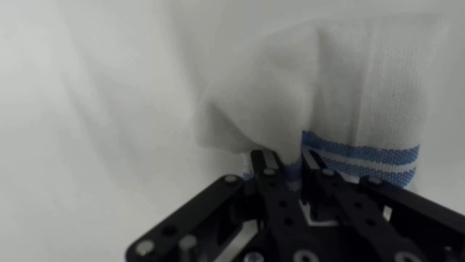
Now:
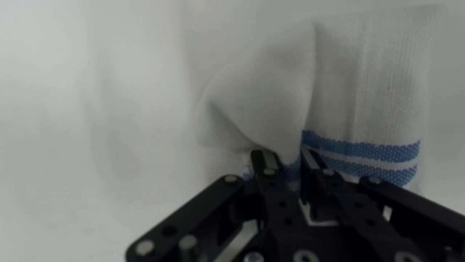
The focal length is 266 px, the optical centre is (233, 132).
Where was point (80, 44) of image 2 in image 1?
hidden
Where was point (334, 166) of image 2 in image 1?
moved
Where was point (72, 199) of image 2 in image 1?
out of view
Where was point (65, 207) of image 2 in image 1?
out of view
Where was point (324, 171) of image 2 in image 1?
on the gripper
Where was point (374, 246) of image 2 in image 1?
on the gripper
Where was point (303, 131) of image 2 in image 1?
moved
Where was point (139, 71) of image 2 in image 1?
hidden
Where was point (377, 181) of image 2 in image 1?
on the gripper
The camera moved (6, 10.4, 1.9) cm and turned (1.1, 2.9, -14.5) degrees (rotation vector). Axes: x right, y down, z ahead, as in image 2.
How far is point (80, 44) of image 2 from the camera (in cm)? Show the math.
In image 1: hidden, so can't triangulate
Depth: about 18.5 cm
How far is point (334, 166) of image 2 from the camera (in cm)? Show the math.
In image 1: it moved, so can't triangulate
Depth: about 15.7 cm
